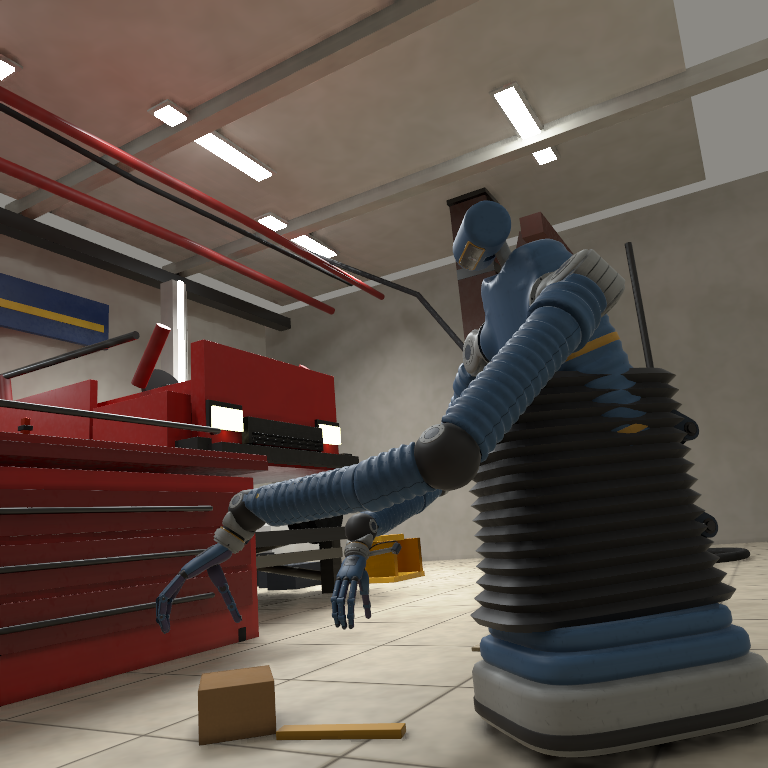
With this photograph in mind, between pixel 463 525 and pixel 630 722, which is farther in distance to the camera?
pixel 463 525

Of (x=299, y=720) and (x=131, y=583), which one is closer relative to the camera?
(x=299, y=720)

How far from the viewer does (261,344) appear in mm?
10839

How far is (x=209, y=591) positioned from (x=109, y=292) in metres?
6.400

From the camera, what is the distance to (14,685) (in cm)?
216.3

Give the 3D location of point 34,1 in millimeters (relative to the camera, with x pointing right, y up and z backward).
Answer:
(-2460, 2692, -4580)

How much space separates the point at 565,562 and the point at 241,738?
88.1cm

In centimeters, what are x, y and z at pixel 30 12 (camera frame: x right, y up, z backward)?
(-253.7, 266.6, -466.9)

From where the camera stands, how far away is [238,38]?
5.069m

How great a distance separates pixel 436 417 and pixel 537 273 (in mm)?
8096

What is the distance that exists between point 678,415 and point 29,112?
5351 millimetres

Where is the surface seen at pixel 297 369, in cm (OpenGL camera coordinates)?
(-66.6, 11.2, -501.1)

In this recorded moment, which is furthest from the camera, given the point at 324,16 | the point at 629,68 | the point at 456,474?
the point at 629,68

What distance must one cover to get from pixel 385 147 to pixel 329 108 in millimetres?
862

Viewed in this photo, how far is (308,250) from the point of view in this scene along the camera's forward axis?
8.602 m

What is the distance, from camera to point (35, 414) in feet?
15.684

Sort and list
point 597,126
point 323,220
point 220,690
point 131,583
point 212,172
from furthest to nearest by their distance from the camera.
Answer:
point 323,220 → point 212,172 → point 597,126 → point 131,583 → point 220,690

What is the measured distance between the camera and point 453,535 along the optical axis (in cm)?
911.4

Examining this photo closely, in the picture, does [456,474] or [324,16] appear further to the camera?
[324,16]

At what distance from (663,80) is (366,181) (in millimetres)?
3100

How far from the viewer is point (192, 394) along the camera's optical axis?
415.6cm

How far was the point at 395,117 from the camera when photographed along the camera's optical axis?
6.198 m

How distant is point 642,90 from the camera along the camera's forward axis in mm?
6052
